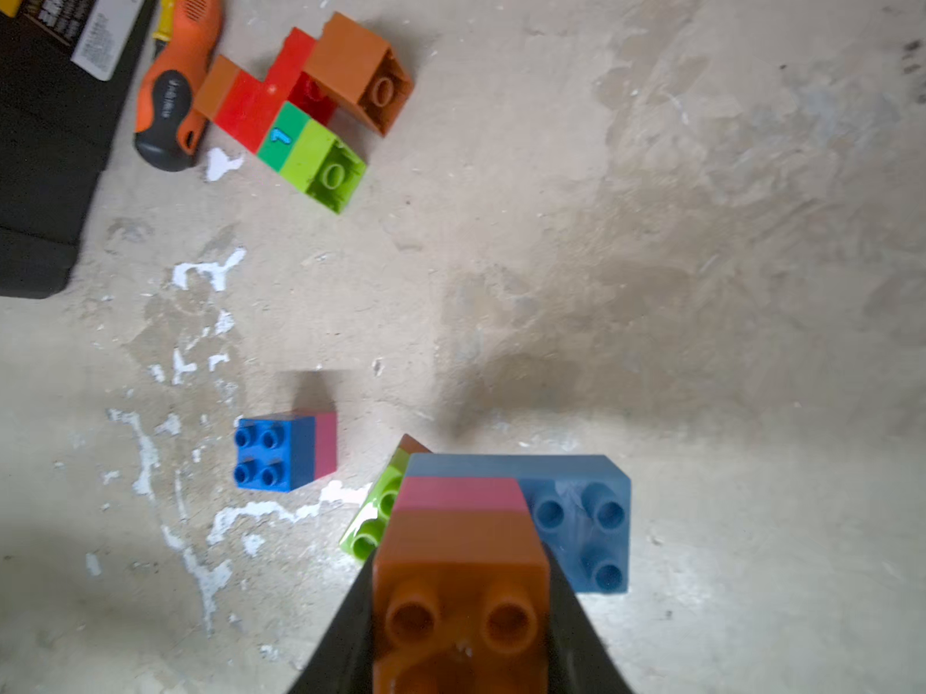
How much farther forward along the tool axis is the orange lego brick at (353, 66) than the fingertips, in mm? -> 164
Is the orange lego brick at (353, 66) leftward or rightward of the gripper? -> left
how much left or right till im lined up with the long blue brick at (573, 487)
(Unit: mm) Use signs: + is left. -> -33
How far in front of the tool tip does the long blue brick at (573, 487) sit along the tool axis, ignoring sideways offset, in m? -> 0.018
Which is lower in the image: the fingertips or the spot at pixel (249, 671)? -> the spot at pixel (249, 671)
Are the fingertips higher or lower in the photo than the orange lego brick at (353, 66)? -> lower
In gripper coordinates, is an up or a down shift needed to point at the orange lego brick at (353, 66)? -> up
